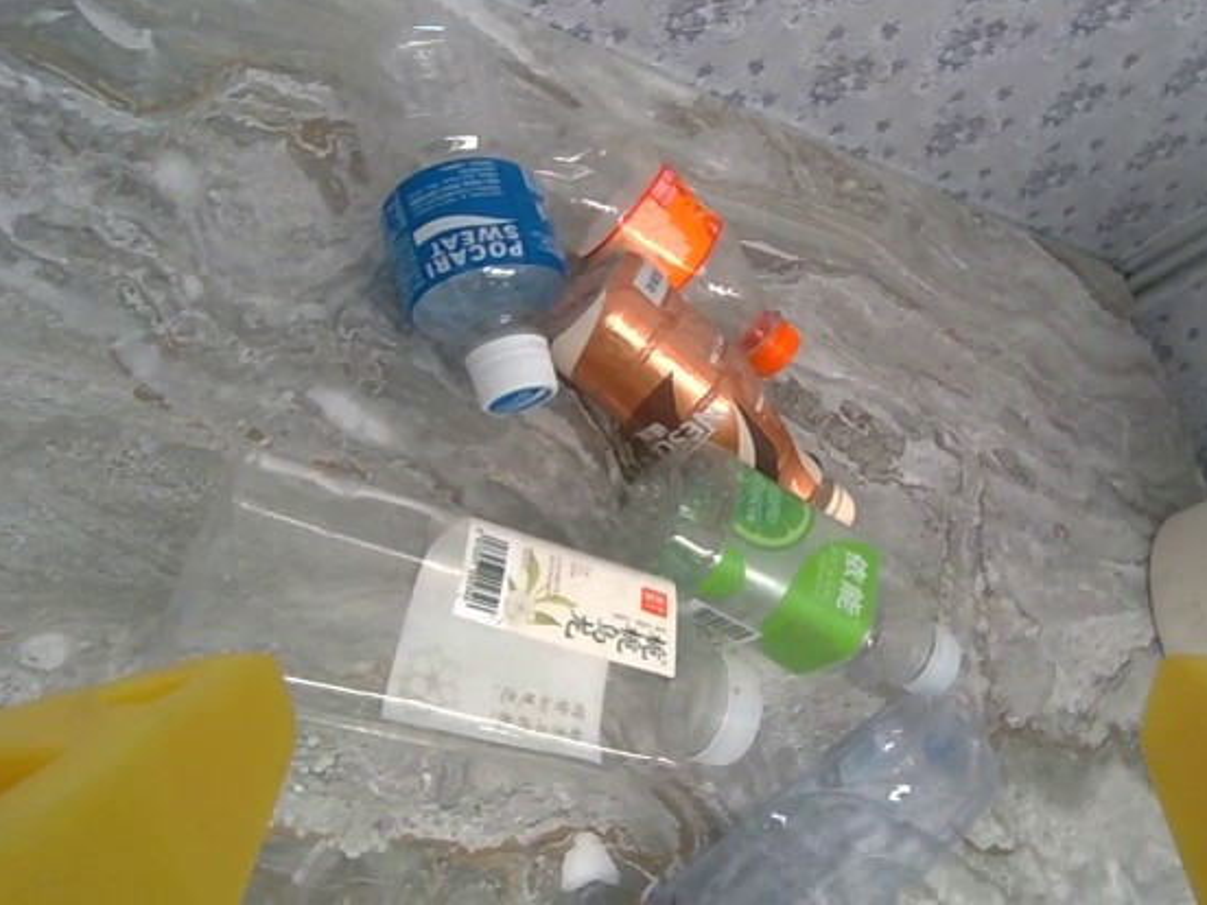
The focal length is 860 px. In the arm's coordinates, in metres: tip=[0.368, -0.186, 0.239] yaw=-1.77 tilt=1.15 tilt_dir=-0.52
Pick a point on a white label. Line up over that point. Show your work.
White label: at (652, 283)
Spot straight below the gripper: (277, 859)
Error right in the picture ≈ 0.072 m
Error up in the picture ≈ 0.201 m
Picture right, in the arm's axes = (cos(yaw), sin(yaw)) = (cos(-1.77), sin(-1.77)) = (-0.198, -0.980)
Picture up, in the arm's axes = (-sin(yaw), cos(yaw)) = (0.980, -0.198)
Move = error right × picture right + error up × picture up = 0.072 × (-0.198, -0.980) + 0.201 × (0.980, -0.198) = (0.183, -0.110) m
New position = tip + move = (0.368, -0.186) + (0.183, -0.110) = (0.551, -0.296) m
Length of the move = √(0.183² + (-0.110)²) = 0.214 m
Already lined up (within 0.02 m)? 0.214 ≥ 0.02, so no
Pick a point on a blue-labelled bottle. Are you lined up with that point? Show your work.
Blue-labelled bottle: at (471, 239)
Spot straight below the gripper: (277, 859)
Error right in the picture ≈ 0.000 m
Error up in the picture ≈ 0.192 m
Picture right, in the arm's axes = (cos(yaw), sin(yaw)) = (cos(-1.77), sin(-1.77)) = (-0.198, -0.980)
Picture up, in the arm's axes = (-sin(yaw), cos(yaw)) = (0.980, -0.198)
Move = error right × picture right + error up × picture up = 0.000 × (-0.198, -0.980) + 0.192 × (0.980, -0.198) = (0.188, -0.038) m
New position = tip + move = (0.368, -0.186) + (0.188, -0.038) = (0.556, -0.224) m
Length of the move = √(0.188² + (-0.038)²) = 0.192 m
Lined up (within 0.02 m)? 0.192 ≥ 0.02, so no
